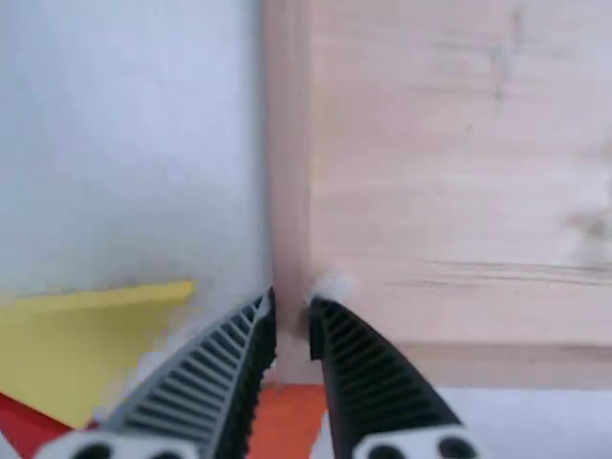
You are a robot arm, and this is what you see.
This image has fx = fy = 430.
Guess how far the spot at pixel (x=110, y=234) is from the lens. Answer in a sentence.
Measured from the camera, the spot at pixel (x=110, y=234) is 121 mm away.
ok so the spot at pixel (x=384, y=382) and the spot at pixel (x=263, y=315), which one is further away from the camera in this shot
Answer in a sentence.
For the spot at pixel (x=384, y=382) versus the spot at pixel (x=263, y=315), the deeper object is the spot at pixel (x=263, y=315).
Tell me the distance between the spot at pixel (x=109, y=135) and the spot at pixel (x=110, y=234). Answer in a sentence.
A string stretched from the spot at pixel (x=109, y=135) to the spot at pixel (x=110, y=234) would measure 28 mm.
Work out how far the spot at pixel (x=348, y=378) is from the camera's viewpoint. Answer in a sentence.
The camera is separated from the spot at pixel (x=348, y=378) by 93 mm.
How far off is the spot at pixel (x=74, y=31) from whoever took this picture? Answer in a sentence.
The distance between the lens and the spot at pixel (x=74, y=31) is 100 mm.
